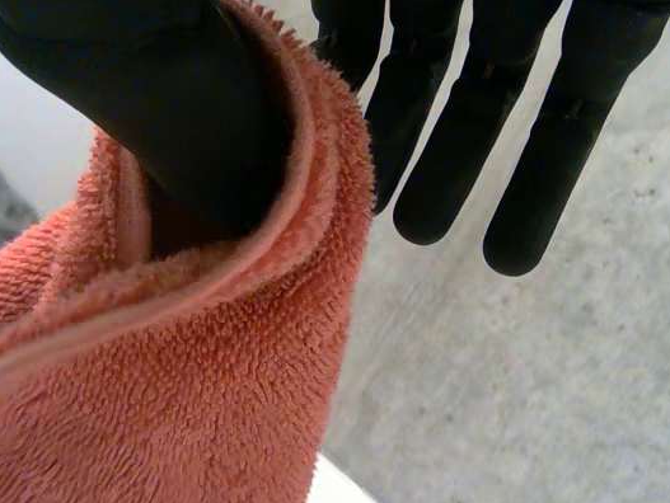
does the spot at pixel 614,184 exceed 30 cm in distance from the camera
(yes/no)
Yes
